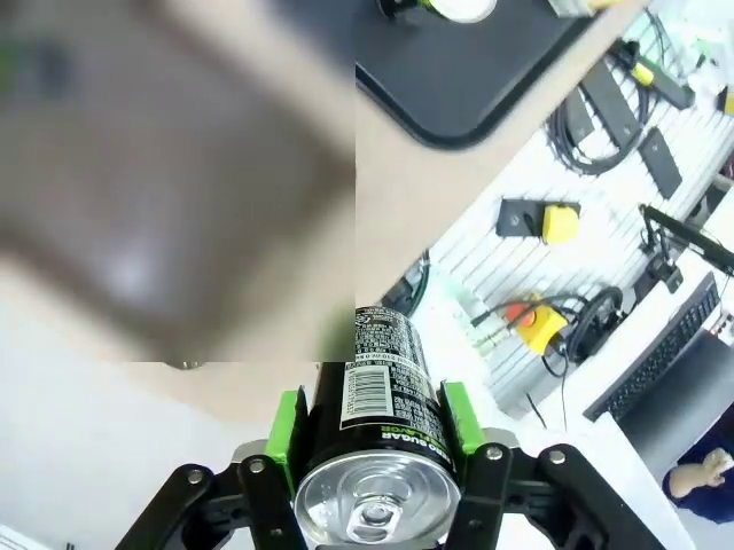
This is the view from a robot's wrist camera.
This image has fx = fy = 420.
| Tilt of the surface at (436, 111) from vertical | 89 deg |
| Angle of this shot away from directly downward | 33 deg |
